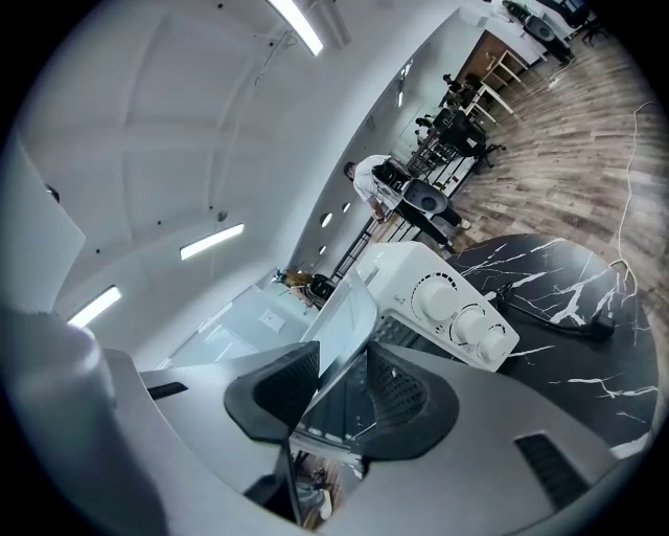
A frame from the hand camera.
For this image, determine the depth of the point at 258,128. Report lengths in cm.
Approximately 205.4cm
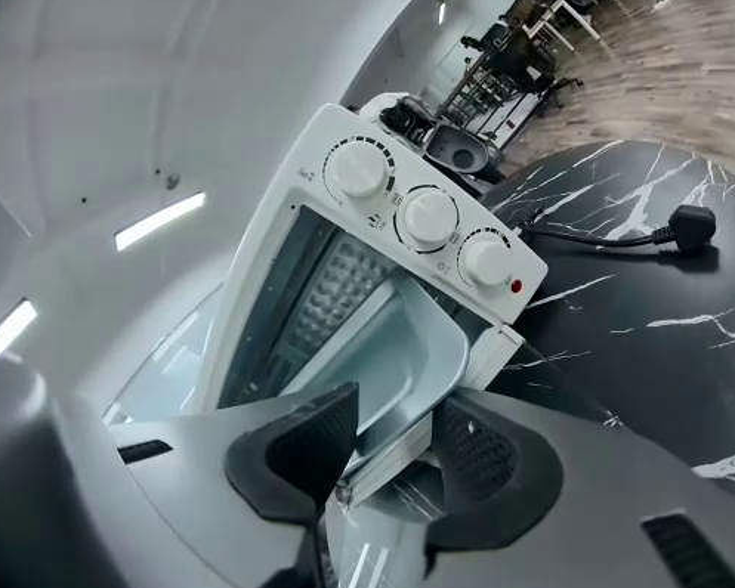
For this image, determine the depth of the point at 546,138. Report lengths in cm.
Approximately 141.0cm
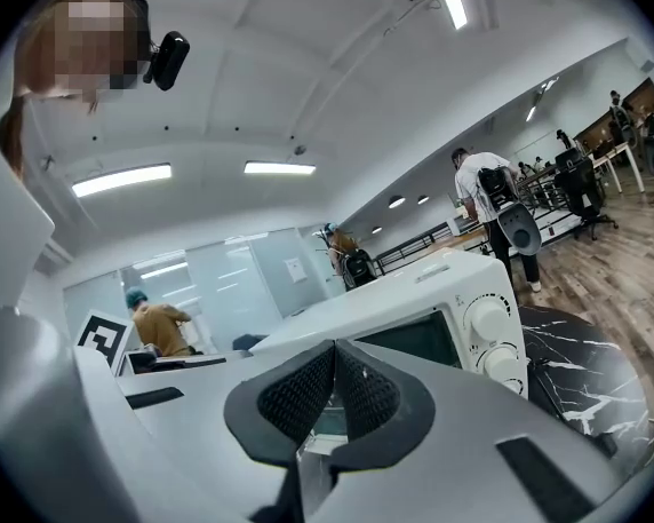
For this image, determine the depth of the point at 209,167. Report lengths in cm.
Approximately 242.8cm
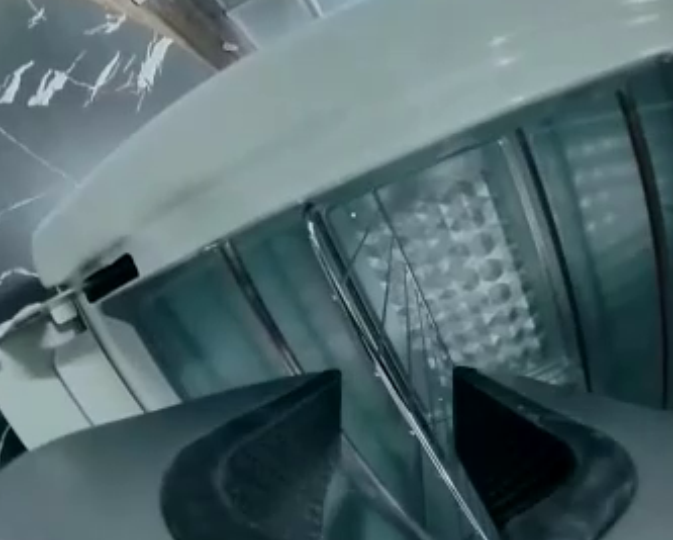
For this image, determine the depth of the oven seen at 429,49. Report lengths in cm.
Approximately 4.0cm
